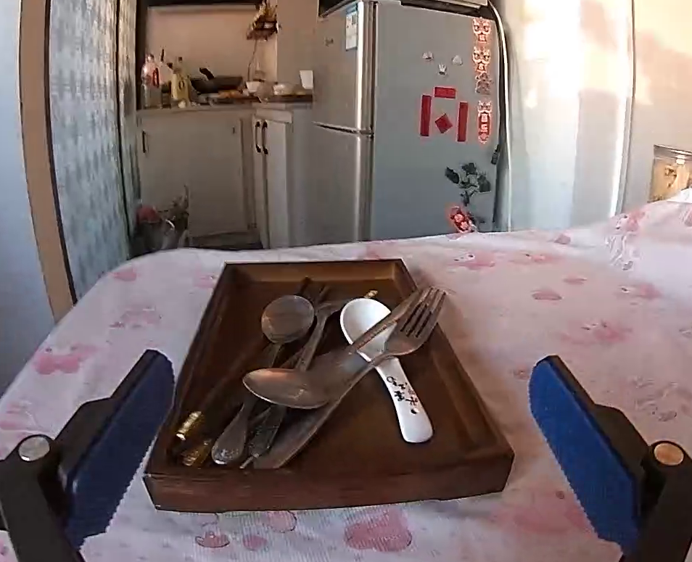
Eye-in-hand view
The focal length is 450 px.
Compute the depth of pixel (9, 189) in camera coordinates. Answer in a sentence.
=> Pixel (9, 189) is at a depth of 21.6 inches.
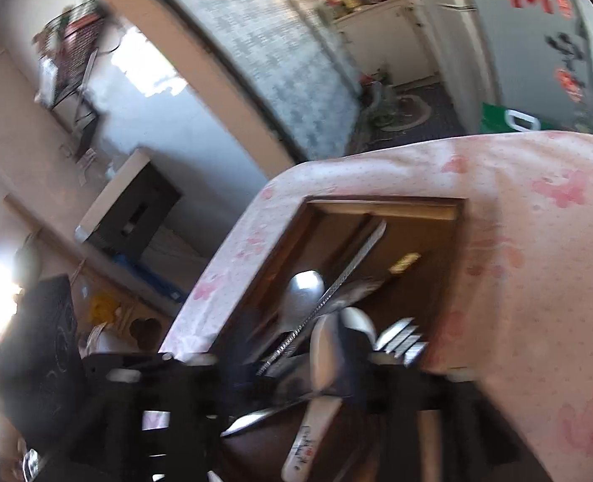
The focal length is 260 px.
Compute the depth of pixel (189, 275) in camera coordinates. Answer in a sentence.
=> Pixel (189, 275) is at a depth of 44.0 inches.
